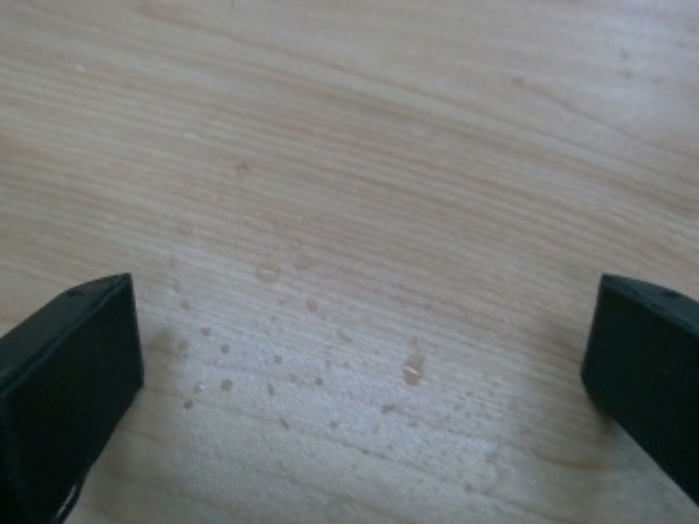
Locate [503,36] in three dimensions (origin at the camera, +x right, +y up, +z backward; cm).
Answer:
(4.6, 6.8, -14.6)

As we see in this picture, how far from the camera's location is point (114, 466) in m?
0.09

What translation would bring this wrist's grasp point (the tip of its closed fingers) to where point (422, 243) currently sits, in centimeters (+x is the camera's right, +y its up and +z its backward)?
(1.5, 1.1, 0.0)

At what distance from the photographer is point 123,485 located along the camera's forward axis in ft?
0.28

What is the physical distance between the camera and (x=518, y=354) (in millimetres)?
103

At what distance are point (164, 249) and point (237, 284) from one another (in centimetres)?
2.0

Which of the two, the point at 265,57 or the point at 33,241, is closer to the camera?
the point at 33,241

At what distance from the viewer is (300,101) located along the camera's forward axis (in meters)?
0.13

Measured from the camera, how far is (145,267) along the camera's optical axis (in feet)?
0.35

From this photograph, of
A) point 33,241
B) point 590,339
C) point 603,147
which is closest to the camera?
point 590,339

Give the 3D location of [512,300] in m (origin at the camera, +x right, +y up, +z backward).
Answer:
(0.036, -0.009, -0.108)

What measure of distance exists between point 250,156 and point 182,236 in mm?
28

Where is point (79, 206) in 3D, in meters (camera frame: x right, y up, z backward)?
(-0.066, 0.014, -0.112)

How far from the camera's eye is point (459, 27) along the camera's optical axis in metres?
0.15

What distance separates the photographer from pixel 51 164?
117 millimetres

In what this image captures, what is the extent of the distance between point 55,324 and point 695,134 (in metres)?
0.16

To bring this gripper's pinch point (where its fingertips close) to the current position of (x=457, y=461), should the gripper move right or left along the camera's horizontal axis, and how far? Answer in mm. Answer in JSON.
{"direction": "right", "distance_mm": 19}

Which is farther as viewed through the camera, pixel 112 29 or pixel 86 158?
pixel 112 29

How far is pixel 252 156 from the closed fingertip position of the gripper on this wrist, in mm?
44

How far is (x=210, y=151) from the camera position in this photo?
0.12m

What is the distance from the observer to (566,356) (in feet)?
0.34

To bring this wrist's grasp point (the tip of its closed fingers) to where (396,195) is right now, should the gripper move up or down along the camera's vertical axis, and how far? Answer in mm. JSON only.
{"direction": "up", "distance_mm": 23}

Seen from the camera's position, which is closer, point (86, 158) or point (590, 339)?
point (590, 339)

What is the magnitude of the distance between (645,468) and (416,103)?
99mm

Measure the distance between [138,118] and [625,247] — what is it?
5.02 inches

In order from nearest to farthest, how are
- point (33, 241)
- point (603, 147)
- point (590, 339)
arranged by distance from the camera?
point (590, 339) < point (33, 241) < point (603, 147)

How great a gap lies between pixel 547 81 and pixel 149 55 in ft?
0.38
